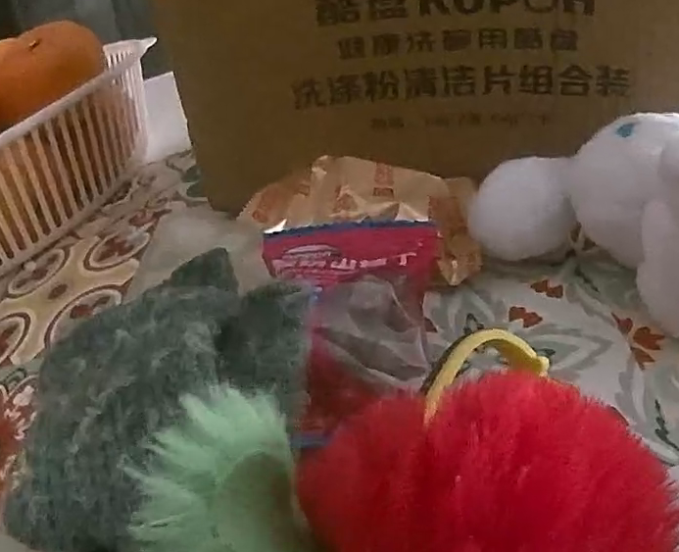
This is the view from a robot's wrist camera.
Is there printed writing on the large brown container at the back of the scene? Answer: Yes, there is dark printed writing on it.
If I'm looking through this camera, how far away is the surface at 248,17? Answer: It's 22.5 cm away.
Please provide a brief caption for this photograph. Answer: Fluffy items and wrappers on a patterned tabletop
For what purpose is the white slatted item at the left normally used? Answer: Holding fruit or small items
Could you estimate how far the cardboard box at 451,24 is from the camera? Answer: Around 21.3 cm.
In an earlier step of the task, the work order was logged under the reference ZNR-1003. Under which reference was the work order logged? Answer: The work order was logged under the reference ZNR-1003.
